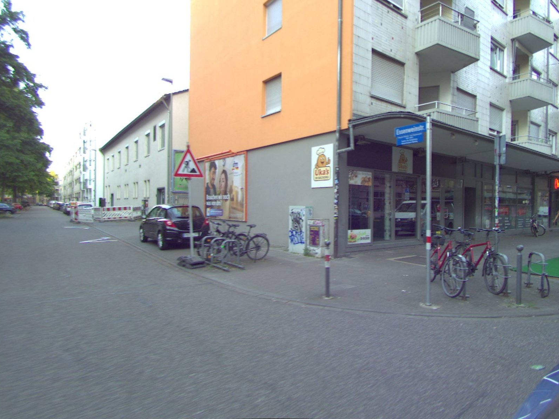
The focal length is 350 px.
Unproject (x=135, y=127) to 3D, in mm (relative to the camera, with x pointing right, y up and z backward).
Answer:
(-13435, 7317, -32095)

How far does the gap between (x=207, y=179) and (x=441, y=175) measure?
397 inches

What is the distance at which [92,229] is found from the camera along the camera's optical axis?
18759 mm

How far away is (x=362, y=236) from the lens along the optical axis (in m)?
10.5

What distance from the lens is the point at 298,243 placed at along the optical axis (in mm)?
10727

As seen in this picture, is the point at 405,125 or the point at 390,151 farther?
the point at 390,151

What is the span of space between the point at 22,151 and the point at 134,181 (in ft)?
52.0

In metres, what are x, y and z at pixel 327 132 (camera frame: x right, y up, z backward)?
(1.40, 2.19, -10.20)

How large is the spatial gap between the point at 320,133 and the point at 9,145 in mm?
34431

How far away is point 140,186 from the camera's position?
30421mm

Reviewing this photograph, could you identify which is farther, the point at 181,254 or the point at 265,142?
the point at 265,142

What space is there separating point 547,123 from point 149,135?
2670 cm

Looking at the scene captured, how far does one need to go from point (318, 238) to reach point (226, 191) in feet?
20.1

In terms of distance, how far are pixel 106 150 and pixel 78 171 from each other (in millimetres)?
25357

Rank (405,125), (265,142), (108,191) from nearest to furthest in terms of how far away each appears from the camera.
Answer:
(405,125) → (265,142) → (108,191)

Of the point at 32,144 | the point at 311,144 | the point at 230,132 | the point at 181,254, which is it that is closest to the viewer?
the point at 181,254

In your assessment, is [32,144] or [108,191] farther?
[108,191]

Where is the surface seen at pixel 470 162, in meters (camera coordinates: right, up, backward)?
(8.04, 1.89, -14.65)

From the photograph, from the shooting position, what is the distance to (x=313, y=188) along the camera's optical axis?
35.0 ft

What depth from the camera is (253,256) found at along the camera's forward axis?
9208mm

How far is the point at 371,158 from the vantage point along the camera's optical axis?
1058 cm

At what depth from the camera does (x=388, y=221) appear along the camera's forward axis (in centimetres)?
1169

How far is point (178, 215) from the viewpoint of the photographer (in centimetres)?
1126
